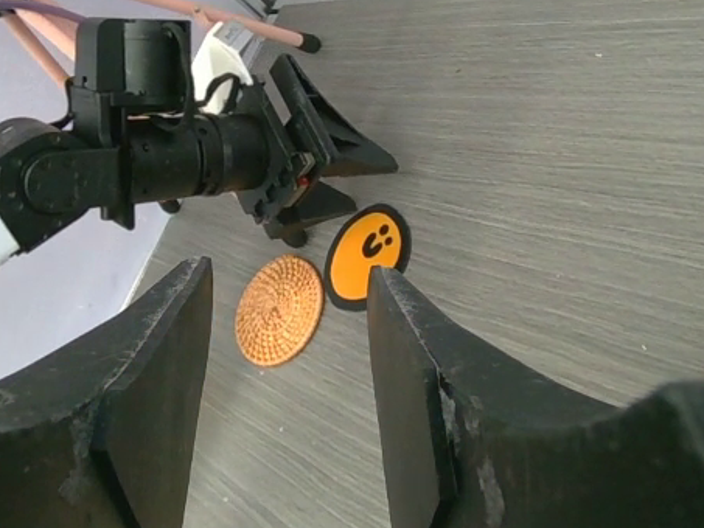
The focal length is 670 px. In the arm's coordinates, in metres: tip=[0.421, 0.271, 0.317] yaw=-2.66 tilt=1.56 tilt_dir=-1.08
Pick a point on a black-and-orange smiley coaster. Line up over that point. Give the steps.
Black-and-orange smiley coaster: at (373, 239)
Where the gripper would land: (681, 527)
Error right in the image ≈ -0.156 m
Error up in the image ≈ 0.237 m
Image right, in the arm's axes = (cos(yaw), sin(yaw)) = (cos(-2.66), sin(-2.66)) = (-0.886, -0.463)
Image up, in the arm's axes = (-sin(yaw), cos(yaw)) = (0.463, -0.886)
Move = error right * image right + error up * image up = -0.156 * (-0.886, -0.463) + 0.237 * (0.463, -0.886) = (0.248, -0.138) m
Target = tip + move = (0.421, 0.271) + (0.248, -0.138) = (0.669, 0.133) m
Distance to move = sqrt(0.248^2 + (-0.138)^2) = 0.284 m
Already lined up (within 0.02 m)? 0.284 >= 0.02, so no
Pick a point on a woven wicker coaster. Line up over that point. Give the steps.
Woven wicker coaster: at (282, 302)
Where the gripper would land: (681, 527)
Error right in the image ≈ -0.254 m
Error up in the image ≈ 0.216 m
Image right, in the arm's axes = (cos(yaw), sin(yaw)) = (cos(-2.66), sin(-2.66)) = (-0.886, -0.463)
Image up, in the arm's axes = (-sin(yaw), cos(yaw)) = (0.463, -0.886)
Move = error right * image right + error up * image up = -0.254 * (-0.886, -0.463) + 0.216 * (0.463, -0.886) = (0.325, -0.074) m
Target = tip + move = (0.421, 0.271) + (0.325, -0.074) = (0.746, 0.197) m
Distance to move = sqrt(0.325^2 + (-0.074)^2) = 0.333 m
Already lined up (within 0.02 m)? 0.333 >= 0.02, so no
